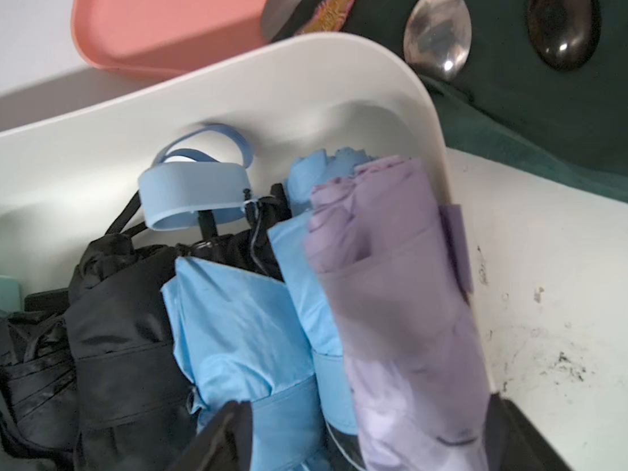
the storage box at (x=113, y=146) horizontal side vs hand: left
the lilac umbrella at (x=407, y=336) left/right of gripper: right
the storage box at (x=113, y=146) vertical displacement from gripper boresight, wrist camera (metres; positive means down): -0.018
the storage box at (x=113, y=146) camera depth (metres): 0.211
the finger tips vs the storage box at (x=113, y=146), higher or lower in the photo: lower
